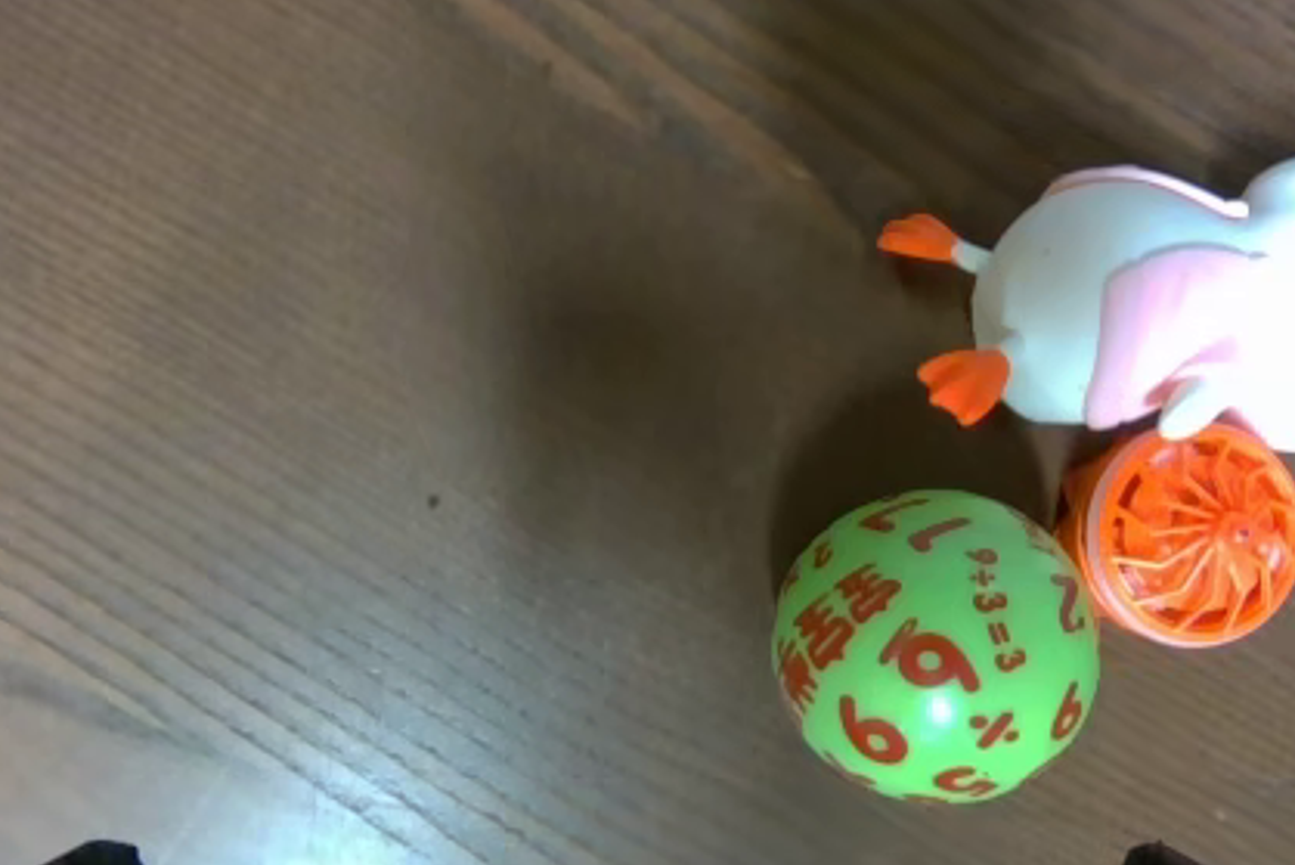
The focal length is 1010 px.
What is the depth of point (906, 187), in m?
0.248
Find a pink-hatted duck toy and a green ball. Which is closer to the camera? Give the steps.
Pink-hatted duck toy: pixel (1290, 308), depth ≈ 20.7 cm
Green ball: pixel (937, 630), depth ≈ 18.6 cm
Comparison: 18.6 < 20.7
Answer: green ball
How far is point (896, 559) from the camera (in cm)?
19.5
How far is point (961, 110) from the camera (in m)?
0.248
